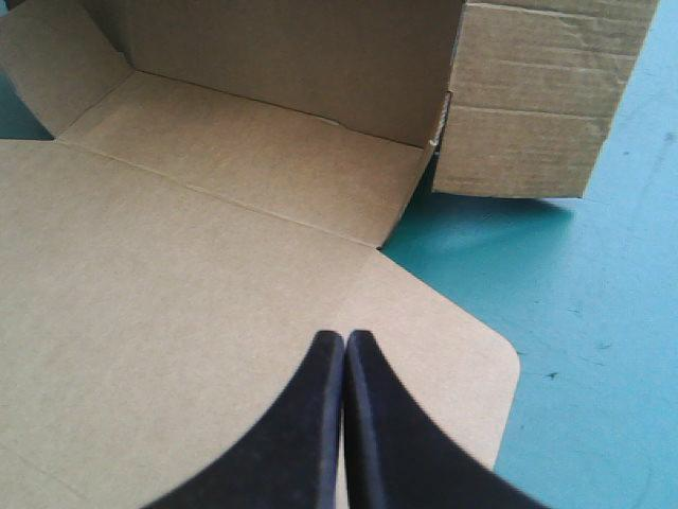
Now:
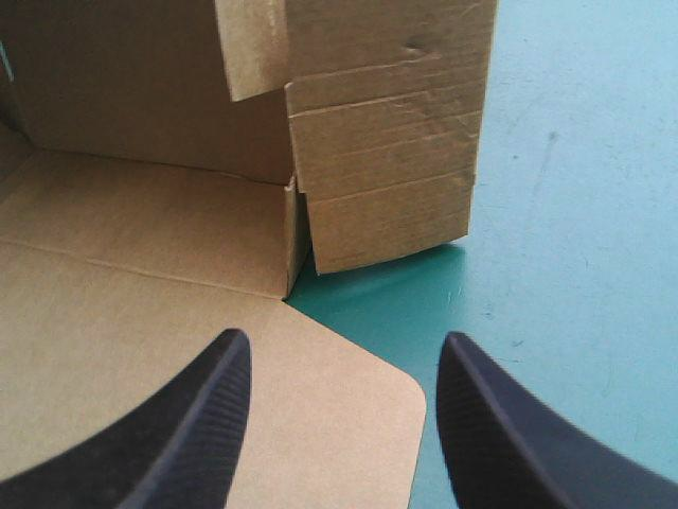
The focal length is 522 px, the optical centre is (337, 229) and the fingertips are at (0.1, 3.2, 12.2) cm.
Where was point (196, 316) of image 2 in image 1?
[292, 252]
